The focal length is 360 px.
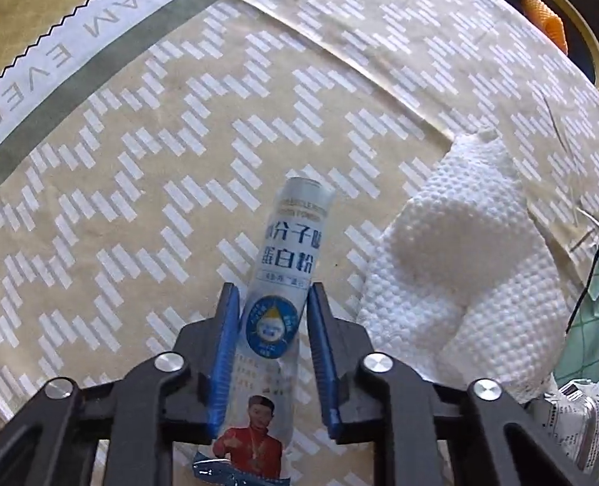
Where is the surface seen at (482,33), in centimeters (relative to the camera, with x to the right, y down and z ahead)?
(12.8, -13.7, 19.2)

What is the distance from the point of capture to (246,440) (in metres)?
0.106

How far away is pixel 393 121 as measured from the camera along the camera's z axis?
16.5cm

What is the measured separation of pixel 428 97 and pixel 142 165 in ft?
0.481

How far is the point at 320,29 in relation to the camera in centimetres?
17.2

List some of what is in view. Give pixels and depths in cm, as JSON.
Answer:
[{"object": "crumpled white paper towel", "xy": [463, 257], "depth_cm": 13.4}, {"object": "slim blue-and-white powder sachet", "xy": [284, 269], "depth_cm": 11.4}]

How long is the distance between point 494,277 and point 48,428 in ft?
0.488

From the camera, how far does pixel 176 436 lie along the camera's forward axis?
67mm

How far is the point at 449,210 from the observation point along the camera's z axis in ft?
0.439

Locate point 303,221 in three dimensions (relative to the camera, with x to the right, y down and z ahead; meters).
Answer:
(0.001, -0.007, 0.115)

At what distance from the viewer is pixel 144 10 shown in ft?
0.537

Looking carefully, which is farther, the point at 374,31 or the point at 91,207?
the point at 374,31

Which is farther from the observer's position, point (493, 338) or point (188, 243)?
point (188, 243)

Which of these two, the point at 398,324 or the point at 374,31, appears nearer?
the point at 398,324

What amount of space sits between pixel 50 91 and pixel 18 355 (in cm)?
13.6

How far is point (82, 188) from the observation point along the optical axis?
140 millimetres

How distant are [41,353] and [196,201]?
0.324ft

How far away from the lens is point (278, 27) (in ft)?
0.557
